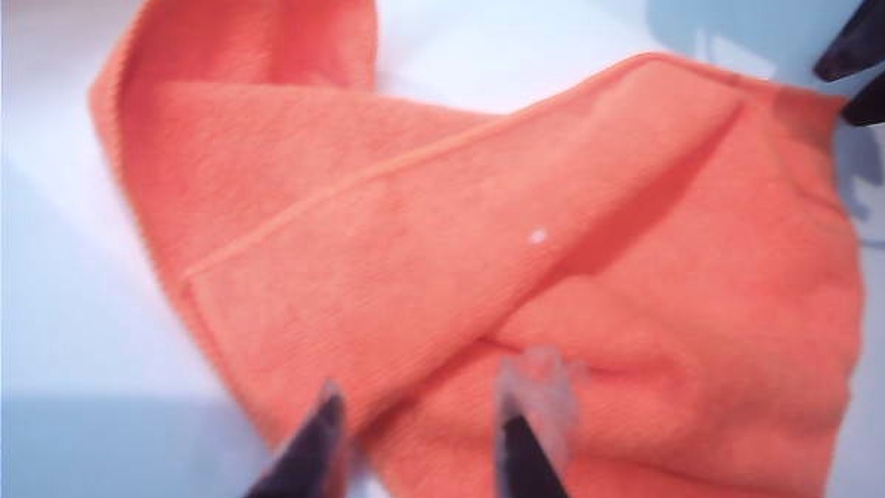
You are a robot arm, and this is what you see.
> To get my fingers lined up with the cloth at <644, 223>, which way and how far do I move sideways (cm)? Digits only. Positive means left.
-6.7
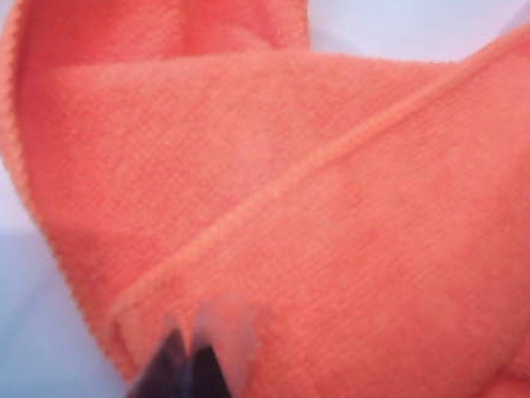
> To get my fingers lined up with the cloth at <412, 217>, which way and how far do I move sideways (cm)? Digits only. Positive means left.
-5.0
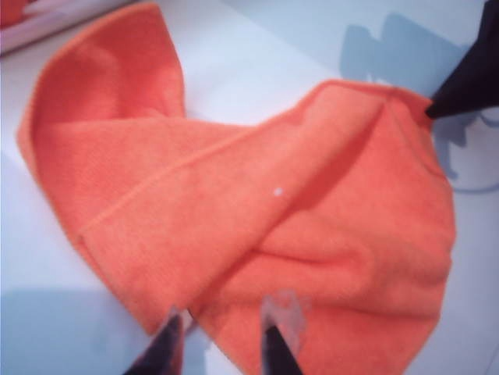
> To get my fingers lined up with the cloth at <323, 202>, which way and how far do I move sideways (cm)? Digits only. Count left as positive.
-5.1
